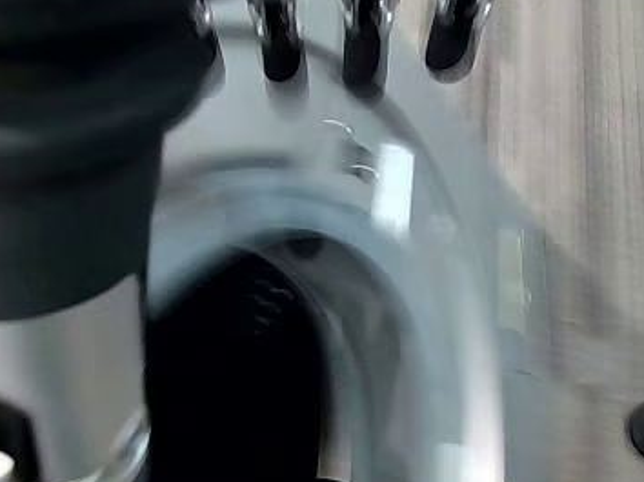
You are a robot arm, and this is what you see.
The straight-line distance between the surface at column 521, row 182 and the surface at column 95, row 419 is 69.5 cm.
Comparing how far the surface at column 95, row 419 and the surface at column 597, row 351 are from the camera, the nearer is the surface at column 95, row 419.
From the surface at column 111, row 210 to the surface at column 75, row 28 it is 2.0 cm.
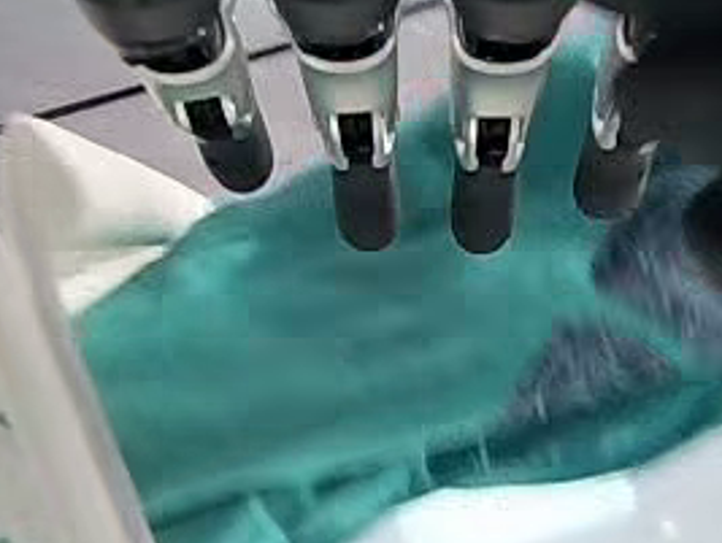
The straight-line distance between the surface at column 71, row 498 and the surface at column 95, row 203 is 7.8 cm.
Comparing how far the surface at column 352, row 376 and the surface at column 36, row 520 are from the camera, the nearer is the surface at column 36, row 520.
From the surface at column 36, row 520 to the surface at column 17, row 276 it is 4.2 cm.
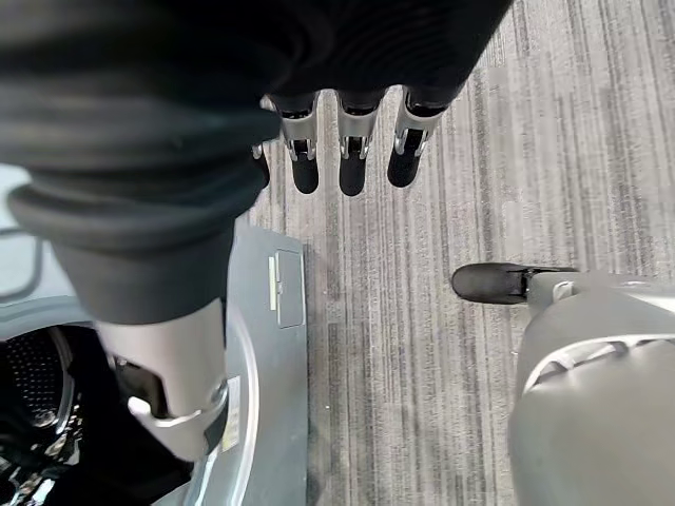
The straight-line distance between the surface at column 349, row 114 and the surface at column 404, row 337 is 53.7 cm.
Comparing how far the surface at column 349, row 114 and the surface at column 222, row 431 are from the camera, the nearer is the surface at column 222, row 431.
From the surface at column 216, row 403 to the surface at column 222, row 431 it is 1.5 cm.
